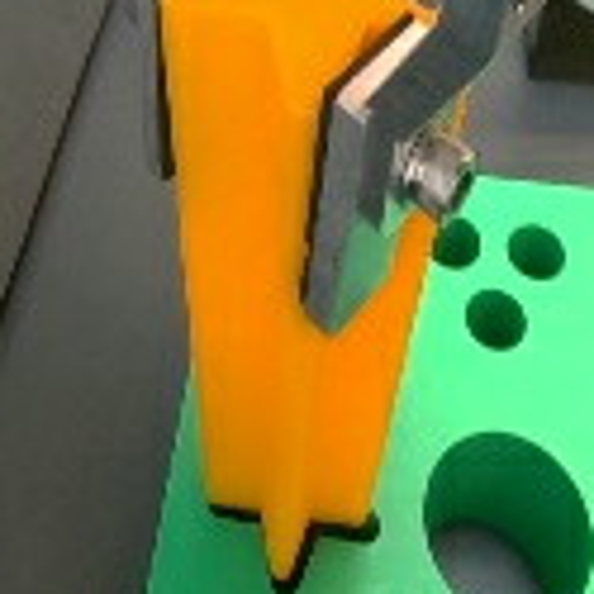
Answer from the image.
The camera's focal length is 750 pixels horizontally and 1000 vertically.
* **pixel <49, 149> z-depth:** 39.1 cm
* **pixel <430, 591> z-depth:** 23.5 cm
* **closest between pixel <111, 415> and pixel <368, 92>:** pixel <368, 92>
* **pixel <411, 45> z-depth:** 11.8 cm
